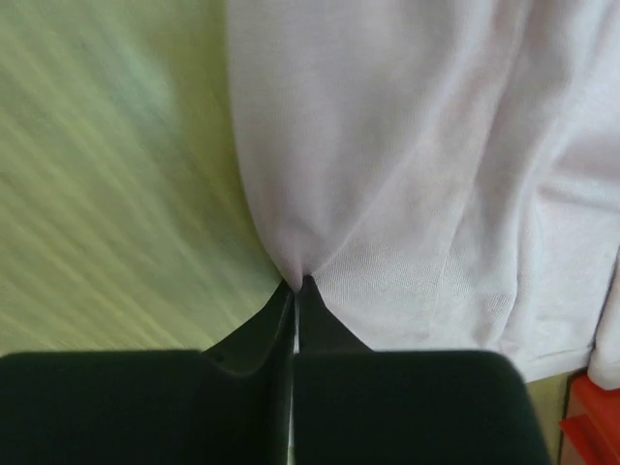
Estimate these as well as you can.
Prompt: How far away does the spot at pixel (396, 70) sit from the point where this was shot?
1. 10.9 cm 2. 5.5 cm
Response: 1

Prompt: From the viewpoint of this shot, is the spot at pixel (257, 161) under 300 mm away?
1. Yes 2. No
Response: 1

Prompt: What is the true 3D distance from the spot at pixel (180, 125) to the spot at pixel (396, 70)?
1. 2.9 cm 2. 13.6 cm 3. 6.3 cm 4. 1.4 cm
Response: 3

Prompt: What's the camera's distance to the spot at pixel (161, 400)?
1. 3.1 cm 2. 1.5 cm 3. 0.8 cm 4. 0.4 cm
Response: 1

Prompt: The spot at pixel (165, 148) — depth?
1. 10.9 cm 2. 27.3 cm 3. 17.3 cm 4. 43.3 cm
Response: 1

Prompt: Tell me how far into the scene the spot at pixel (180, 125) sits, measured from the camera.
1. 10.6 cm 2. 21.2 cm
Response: 1

